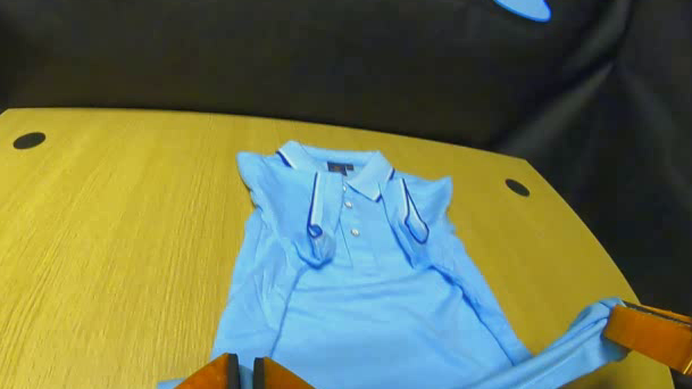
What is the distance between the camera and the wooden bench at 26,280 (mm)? 209 millimeters
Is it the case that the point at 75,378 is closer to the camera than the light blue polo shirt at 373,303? yes
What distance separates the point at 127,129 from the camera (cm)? 45.6 centimeters
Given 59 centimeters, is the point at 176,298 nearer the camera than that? yes
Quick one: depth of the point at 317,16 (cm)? 48.0 centimeters
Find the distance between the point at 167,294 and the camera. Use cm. 25.5 centimeters
